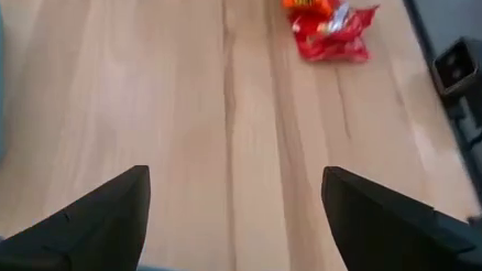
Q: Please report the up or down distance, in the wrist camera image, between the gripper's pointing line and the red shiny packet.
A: 1.2 cm up
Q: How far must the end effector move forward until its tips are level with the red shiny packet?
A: 28.7 cm
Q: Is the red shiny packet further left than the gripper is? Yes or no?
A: no
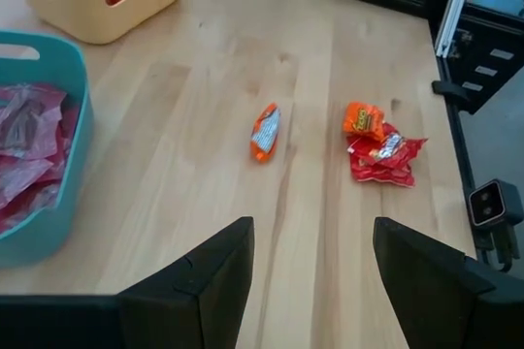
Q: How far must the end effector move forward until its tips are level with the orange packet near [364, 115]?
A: 31.9 cm
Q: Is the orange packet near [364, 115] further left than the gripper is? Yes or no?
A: no
